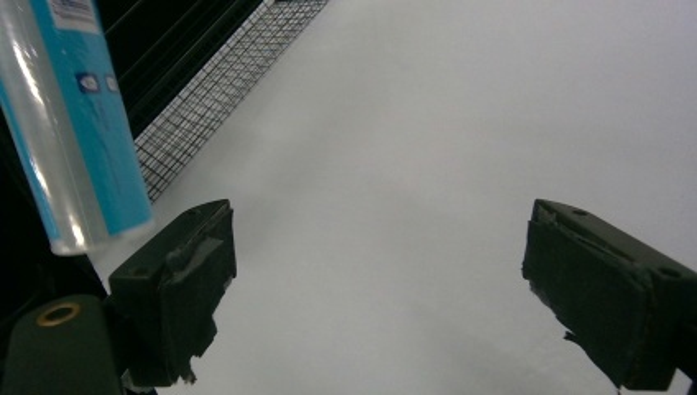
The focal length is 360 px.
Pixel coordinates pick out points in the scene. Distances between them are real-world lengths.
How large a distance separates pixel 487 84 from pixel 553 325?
0.17m

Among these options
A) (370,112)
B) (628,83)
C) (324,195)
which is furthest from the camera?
(370,112)

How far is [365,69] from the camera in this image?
33.8 cm

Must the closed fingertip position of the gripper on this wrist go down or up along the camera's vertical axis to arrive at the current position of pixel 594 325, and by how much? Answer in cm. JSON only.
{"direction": "down", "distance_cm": 2.0}

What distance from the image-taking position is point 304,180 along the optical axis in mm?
295

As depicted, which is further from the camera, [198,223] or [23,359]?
[198,223]

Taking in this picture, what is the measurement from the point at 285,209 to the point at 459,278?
0.15m

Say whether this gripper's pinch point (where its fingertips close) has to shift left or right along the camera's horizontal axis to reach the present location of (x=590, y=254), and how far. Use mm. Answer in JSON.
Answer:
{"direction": "right", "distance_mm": 41}

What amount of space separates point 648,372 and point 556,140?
175mm

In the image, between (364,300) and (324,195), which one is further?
(324,195)

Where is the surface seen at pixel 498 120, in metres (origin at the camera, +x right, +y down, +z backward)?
(0.101, -0.051, -0.237)

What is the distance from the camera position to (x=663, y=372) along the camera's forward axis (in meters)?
0.06

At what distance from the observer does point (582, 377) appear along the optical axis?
14.7 centimetres

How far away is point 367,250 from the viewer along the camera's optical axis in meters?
0.23

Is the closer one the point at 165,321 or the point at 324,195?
the point at 165,321

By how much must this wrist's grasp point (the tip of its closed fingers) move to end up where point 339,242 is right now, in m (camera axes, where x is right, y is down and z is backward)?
(-0.015, 0.025, -0.132)

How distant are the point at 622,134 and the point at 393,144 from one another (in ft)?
0.46

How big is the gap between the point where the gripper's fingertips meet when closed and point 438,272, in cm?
10.4

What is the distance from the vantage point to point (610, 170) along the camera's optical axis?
18.7 cm

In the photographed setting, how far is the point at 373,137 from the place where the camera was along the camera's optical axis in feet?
0.93

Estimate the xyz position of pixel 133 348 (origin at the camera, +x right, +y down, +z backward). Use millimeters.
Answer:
(-38, 27, -64)

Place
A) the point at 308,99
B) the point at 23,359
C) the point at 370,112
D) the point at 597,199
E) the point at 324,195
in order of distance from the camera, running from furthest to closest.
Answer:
1. the point at 308,99
2. the point at 370,112
3. the point at 324,195
4. the point at 597,199
5. the point at 23,359

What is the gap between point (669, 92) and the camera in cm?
19.4

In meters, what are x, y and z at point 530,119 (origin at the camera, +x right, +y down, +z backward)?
(0.116, -0.050, -0.227)

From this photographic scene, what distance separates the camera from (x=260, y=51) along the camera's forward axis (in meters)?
0.46

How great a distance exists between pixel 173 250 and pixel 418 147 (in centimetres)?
21.1

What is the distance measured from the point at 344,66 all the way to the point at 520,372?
0.30 metres
